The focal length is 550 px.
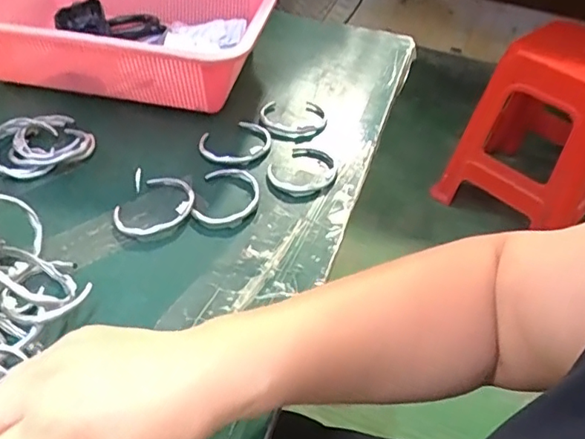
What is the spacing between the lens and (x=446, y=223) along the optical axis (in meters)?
1.519

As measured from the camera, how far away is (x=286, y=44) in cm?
64.6

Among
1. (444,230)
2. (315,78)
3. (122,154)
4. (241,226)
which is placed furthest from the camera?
(444,230)

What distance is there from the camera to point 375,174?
1.550 m

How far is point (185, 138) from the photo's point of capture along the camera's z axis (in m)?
0.506

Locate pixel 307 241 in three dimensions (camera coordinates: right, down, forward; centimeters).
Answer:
(1.2, 1.7, 43.0)

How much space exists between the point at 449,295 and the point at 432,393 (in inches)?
2.56

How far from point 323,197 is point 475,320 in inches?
7.26

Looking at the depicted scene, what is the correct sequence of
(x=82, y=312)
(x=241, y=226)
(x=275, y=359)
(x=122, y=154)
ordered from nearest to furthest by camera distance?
1. (x=275, y=359)
2. (x=82, y=312)
3. (x=241, y=226)
4. (x=122, y=154)

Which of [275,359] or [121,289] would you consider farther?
[121,289]

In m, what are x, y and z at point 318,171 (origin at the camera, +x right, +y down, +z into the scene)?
(0.023, -0.043, 0.482)

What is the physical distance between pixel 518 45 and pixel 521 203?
0.396 metres

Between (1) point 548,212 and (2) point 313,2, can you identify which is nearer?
(2) point 313,2

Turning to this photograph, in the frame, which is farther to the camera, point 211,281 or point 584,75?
point 584,75

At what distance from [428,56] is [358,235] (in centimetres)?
106.9

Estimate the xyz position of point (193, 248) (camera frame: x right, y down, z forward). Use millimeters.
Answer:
(-75, 22, 415)

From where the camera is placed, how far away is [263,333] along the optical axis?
0.276 metres

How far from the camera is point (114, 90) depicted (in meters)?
0.521

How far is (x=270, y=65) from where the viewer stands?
61.5 cm

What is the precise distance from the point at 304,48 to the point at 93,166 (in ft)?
0.979

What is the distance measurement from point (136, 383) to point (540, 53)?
1.238m

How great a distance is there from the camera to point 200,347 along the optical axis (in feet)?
0.860

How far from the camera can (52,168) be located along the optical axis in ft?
1.525
